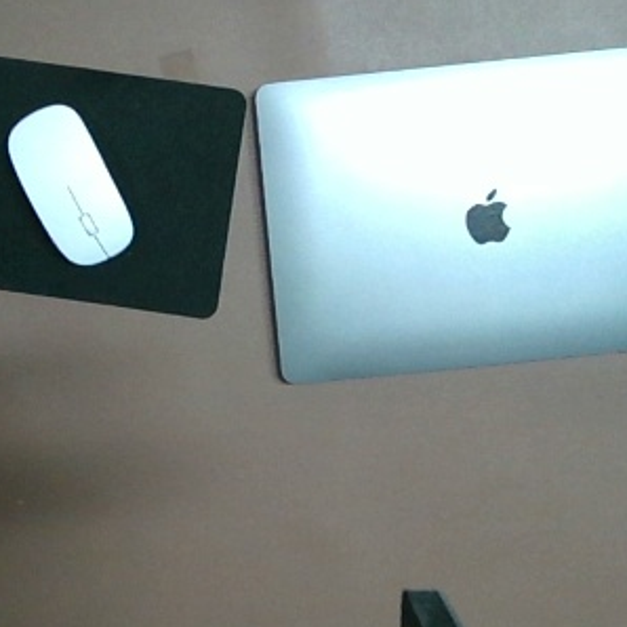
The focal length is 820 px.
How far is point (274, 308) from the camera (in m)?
0.582
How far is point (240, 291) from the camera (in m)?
0.583
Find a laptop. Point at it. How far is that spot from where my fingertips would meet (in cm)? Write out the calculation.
Where the fingertips would meet: at (165, 611), depth ≈ 16.4 cm
Laptop: at (470, 215), depth ≈ 56.6 cm
Ahead = object depth - fingertip depth = 56.6 - 16.4 = 40.2 cm
Right of the fingertips ≈ 18.6 cm
Down from the fingertips ≈ -12.3 cm
Total distance = √(ahead² + right² + down²) = √(40.2² + 18.6² + (-12.3)²) = 46.0 cm
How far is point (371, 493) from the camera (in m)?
0.601
